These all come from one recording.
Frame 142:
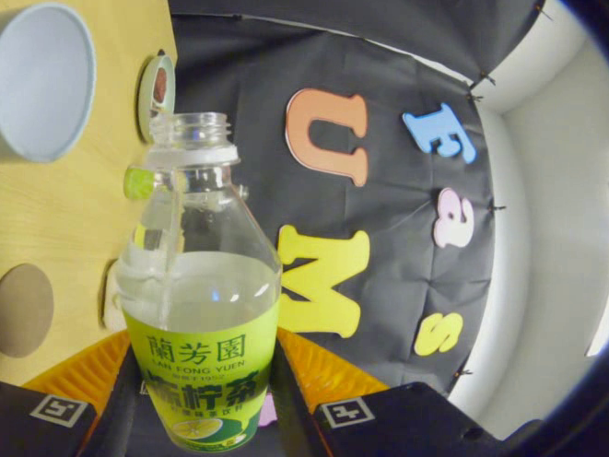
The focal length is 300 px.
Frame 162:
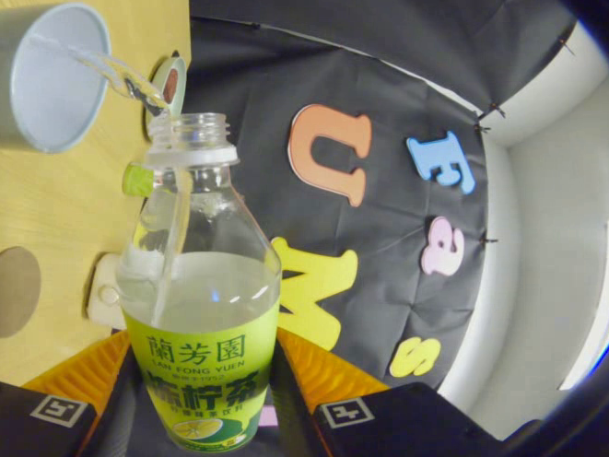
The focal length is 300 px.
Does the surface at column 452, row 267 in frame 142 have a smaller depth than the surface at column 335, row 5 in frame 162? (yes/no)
No.
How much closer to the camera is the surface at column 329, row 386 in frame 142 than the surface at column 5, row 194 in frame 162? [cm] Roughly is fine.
5
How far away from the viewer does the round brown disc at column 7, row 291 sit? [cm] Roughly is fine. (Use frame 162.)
16
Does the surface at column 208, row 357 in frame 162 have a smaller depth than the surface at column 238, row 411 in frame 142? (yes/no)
Yes.
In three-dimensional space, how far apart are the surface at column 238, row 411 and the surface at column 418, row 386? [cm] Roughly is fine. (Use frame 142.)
8
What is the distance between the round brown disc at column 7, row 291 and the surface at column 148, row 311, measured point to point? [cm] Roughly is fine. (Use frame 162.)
23
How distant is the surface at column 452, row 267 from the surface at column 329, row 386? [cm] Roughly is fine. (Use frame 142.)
109
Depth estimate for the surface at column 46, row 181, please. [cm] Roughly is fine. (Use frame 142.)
20
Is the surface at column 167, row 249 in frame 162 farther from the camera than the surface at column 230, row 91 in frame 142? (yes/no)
No.
